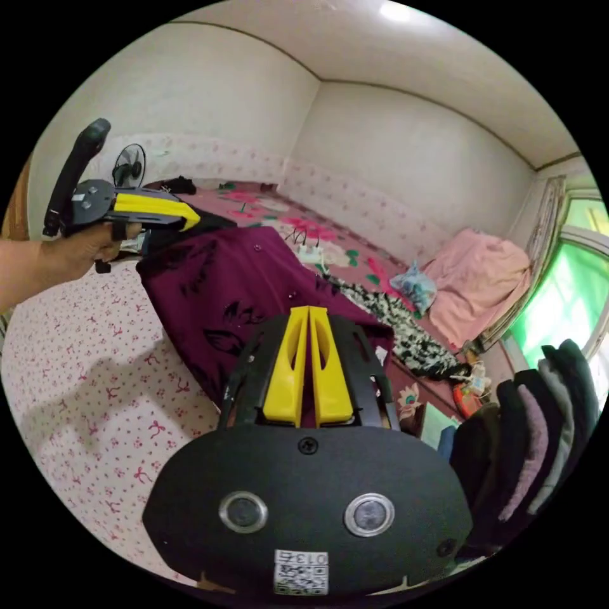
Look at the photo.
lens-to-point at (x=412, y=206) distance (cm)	172
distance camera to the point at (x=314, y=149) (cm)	197
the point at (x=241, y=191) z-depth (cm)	192
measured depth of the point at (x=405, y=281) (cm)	118
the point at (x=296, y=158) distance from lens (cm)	215
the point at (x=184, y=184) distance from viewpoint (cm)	128
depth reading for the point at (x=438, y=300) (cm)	115
